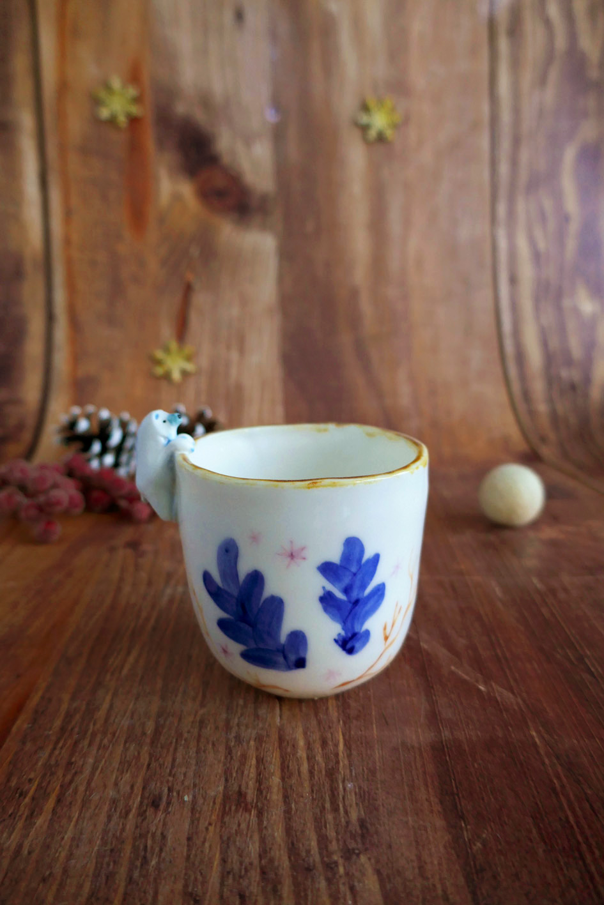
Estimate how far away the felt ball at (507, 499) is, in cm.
32.5
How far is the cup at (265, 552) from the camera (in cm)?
19.9
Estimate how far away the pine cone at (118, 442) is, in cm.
42.1
